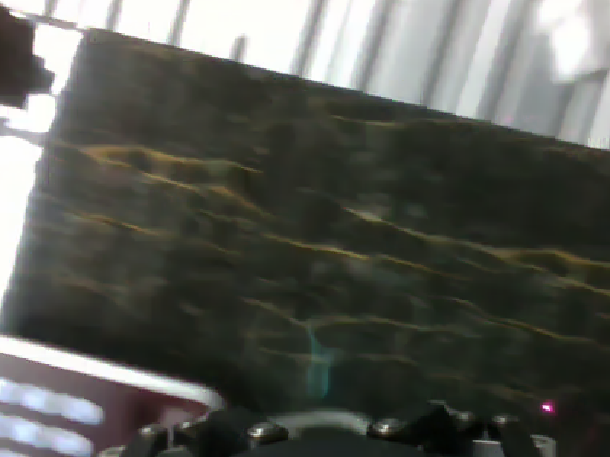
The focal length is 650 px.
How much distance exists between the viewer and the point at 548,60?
1.234 ft

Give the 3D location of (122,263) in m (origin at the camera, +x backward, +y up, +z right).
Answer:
(-0.404, -0.021, -0.110)

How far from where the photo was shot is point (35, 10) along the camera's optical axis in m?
0.42

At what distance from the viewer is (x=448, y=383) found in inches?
14.73

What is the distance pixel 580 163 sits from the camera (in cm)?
36.9

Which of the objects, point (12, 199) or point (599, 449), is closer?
point (599, 449)

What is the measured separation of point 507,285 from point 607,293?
0.182 feet

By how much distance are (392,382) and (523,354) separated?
0.08 m

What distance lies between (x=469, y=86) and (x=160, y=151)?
0.19m

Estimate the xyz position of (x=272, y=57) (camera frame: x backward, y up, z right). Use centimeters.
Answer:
(-39.8, 10.4, -2.0)

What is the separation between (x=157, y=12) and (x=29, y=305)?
195 mm

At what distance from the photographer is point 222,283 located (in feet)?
1.29

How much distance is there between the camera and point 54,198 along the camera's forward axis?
411mm

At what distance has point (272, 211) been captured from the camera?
39.2 centimetres

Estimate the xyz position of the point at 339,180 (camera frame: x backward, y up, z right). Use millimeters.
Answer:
(-388, 28, 20)

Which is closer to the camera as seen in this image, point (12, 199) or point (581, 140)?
point (581, 140)

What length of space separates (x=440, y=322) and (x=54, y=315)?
0.23m

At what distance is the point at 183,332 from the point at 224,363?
0.100 ft

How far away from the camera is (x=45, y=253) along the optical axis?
41.0 cm

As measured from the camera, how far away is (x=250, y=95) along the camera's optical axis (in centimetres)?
39.7

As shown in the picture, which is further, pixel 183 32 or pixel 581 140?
pixel 183 32
